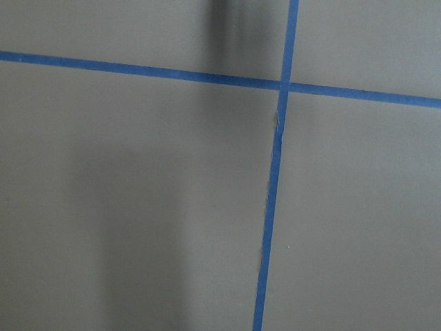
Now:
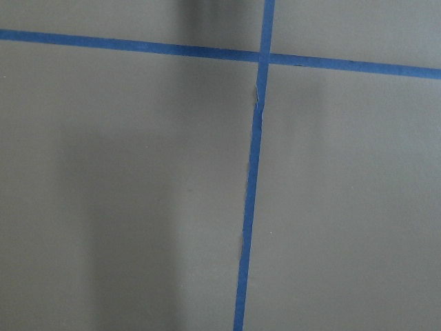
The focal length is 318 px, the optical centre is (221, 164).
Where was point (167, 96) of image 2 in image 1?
[195, 119]
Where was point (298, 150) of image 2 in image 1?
[314, 170]
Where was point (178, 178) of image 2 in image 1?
[203, 194]
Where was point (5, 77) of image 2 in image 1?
[48, 99]
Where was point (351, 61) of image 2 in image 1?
[363, 91]
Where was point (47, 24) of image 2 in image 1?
[89, 52]
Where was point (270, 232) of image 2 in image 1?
[287, 246]
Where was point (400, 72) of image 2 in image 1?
[407, 101]
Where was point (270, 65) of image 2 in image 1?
[290, 93]
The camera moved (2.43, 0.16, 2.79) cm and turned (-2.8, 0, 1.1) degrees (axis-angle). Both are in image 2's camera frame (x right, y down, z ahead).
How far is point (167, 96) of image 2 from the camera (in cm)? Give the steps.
In image 1: (195, 119)
Lens distortion: small
With the camera's turn undone = (195, 119) rotated by (2.8, 0, -1.1) degrees = (194, 104)
Parallax in x = 194 - 167 = 27 px
Pixels from centre = 194 - 221 = -27 px
Depth = (focal length * move right - pixels from centre * move ahead) / parallax = (318 * 2.43 - (-27) * 2.79) / 27 = (772.74 - (-75.33)) / 27 = 848.07 / 27 = 31.4 cm
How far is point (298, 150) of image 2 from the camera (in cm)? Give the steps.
In image 1: (314, 170)
Lens distortion: small
With the camera's turn undone = (314, 170) rotated by (2.8, 0, -1.1) degrees = (314, 153)
Parallax in x = 314 - 298 = 16 px
Pixels from centre = 314 - 221 = 93 px
Depth = (focal length * move right - pixels from centre * move ahead) / parallax = (318 * 2.43 - 93 * 2.79) / 16 = (772.74 - 259.47) / 16 = 513.27 / 16 = 32.1 cm
